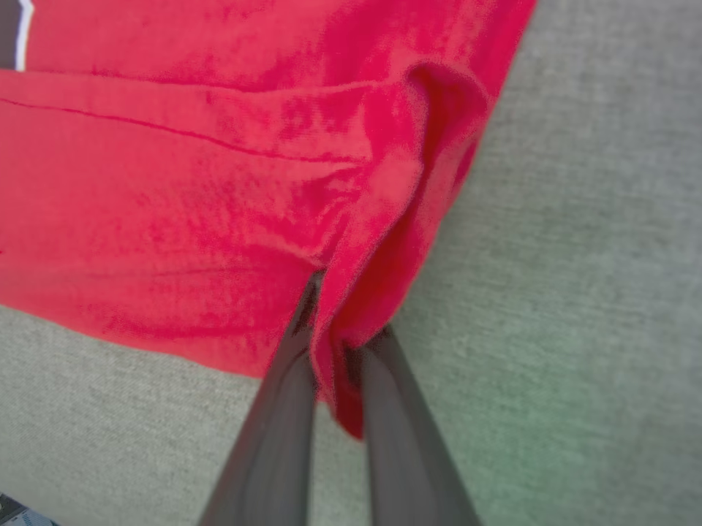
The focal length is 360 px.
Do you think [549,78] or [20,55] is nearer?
[549,78]

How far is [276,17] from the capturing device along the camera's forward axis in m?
0.084

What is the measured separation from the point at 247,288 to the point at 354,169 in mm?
44

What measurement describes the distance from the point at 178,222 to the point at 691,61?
0.127 m

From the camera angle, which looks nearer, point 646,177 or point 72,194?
point 646,177

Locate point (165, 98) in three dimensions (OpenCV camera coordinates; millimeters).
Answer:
(-51, -45, 94)

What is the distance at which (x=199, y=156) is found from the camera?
94mm

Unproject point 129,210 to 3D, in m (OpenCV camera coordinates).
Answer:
(-0.066, -0.016, 0.102)

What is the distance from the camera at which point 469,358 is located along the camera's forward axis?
0.299 feet

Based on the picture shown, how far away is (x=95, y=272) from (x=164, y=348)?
3.2cm

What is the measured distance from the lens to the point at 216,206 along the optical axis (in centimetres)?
9.6

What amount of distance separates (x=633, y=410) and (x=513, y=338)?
3.3 centimetres

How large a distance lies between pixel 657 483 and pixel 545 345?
1.82 inches

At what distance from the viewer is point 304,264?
3.67 inches

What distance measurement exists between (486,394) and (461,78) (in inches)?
2.96

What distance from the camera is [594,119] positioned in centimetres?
7.8

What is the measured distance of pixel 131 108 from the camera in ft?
0.316

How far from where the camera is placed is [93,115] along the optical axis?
0.099m

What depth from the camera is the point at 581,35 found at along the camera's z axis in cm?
7.6

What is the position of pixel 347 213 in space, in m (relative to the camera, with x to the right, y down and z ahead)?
(-0.001, -0.012, 0.088)
